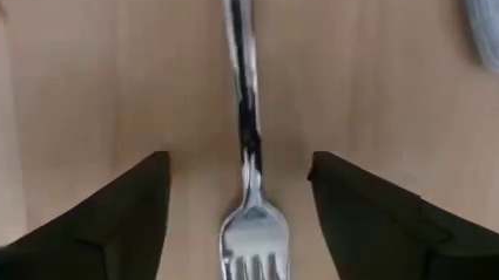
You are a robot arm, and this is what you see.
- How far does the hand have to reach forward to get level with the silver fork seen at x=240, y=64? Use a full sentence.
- Ignoring sideways offset, the silver fork seen at x=240, y=64 is ahead of the fingertips along the gripper's axis by 8 mm.
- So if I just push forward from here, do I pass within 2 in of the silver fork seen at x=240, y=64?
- Yes.
